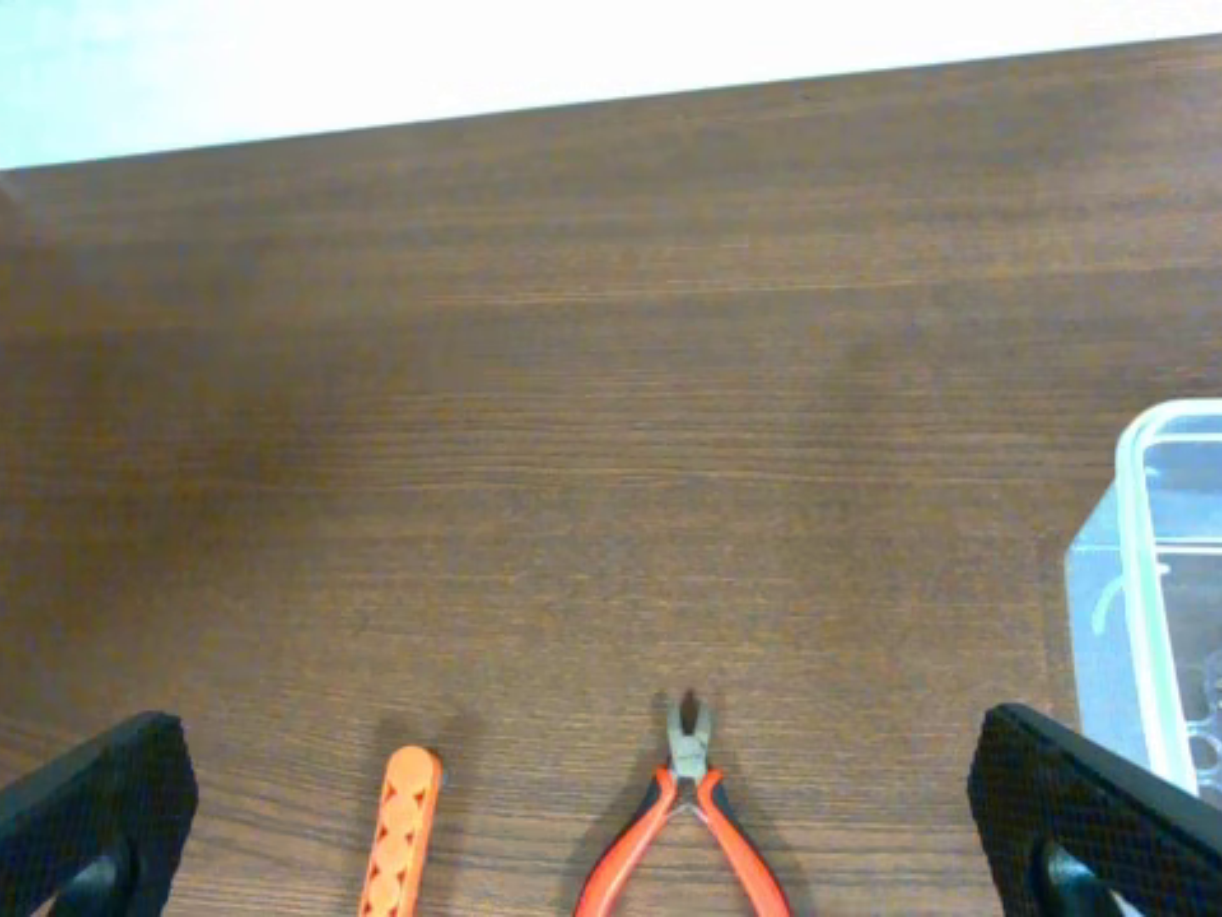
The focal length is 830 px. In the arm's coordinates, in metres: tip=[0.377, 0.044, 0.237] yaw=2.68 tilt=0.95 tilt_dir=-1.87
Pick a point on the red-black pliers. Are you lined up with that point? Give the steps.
Red-black pliers: pixel (678, 775)
Where the gripper would land if it went straight down: (721, 845)
Gap right in the picture ~ -0.016 m
Gap up in the picture ~ 0.025 m
Picture right, in the arm's axes = (cos(yaw), sin(yaw)) = (cos(2.68), sin(2.68)) = (-0.895, 0.445)
Picture up, in the arm's axes = (-sin(yaw), cos(yaw)) = (-0.445, -0.895)
Move = gap right * picture right + gap up * picture up = -0.016 * (-0.895, 0.445) + 0.025 * (-0.445, -0.895) = (0.003, -0.029) m
Target = tip + move = (0.377, 0.044) + (0.003, -0.029) = (0.380, 0.015) m
Distance to move = sqrt(0.003**2 + (-0.029)**2) = 0.029 m
Lined up (within 0.02 m)? 0.029 >= 0.02, so no
